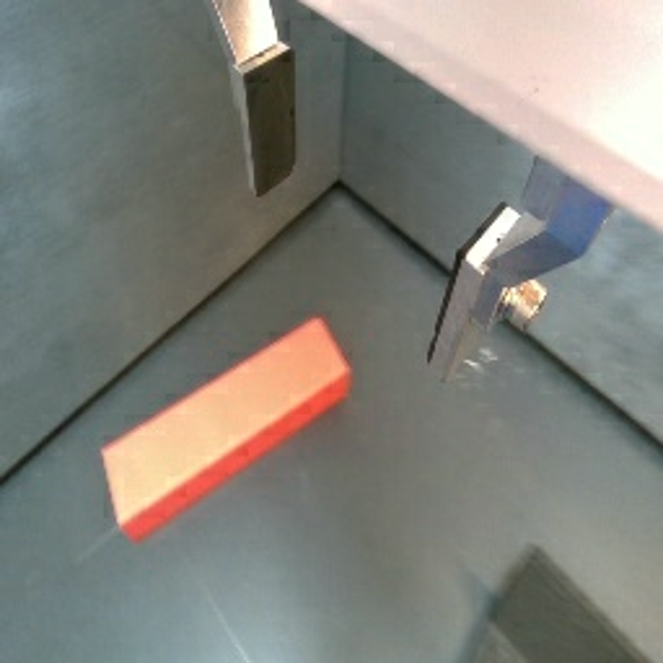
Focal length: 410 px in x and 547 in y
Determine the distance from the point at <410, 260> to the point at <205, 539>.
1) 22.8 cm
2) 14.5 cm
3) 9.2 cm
1

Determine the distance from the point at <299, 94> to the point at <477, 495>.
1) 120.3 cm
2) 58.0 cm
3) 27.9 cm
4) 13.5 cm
3

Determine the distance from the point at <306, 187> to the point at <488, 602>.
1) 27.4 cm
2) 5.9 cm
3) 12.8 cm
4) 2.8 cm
1

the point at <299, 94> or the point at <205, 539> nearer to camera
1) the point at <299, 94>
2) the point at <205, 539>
2

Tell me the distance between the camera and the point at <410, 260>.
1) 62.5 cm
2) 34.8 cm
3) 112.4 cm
2

